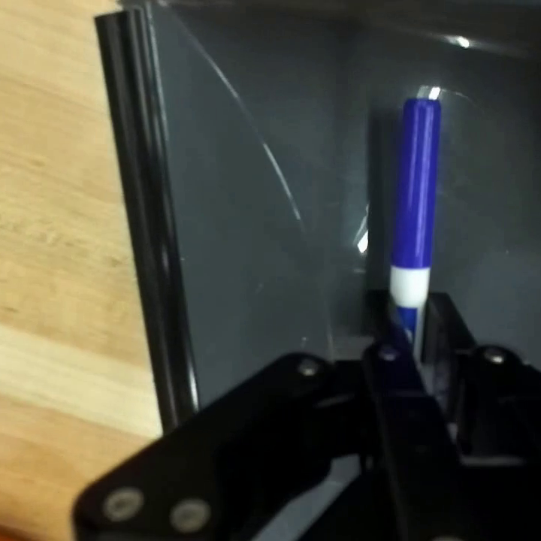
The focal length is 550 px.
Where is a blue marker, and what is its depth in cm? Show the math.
Position in the image: (423, 110)
Edges: (394, 227), (432, 230)
Size in pixels = sqrt((432 - 394)^2 + (230 - 227)^2) = 38 px
Actual size ≈ 1.1 cm
Distance from the camera = focal length * actual size / size in pixels = 550 * 1.1 / 38 = 15.9 cm
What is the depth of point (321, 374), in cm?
11.6
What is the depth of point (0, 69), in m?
0.16
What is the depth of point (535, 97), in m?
0.17
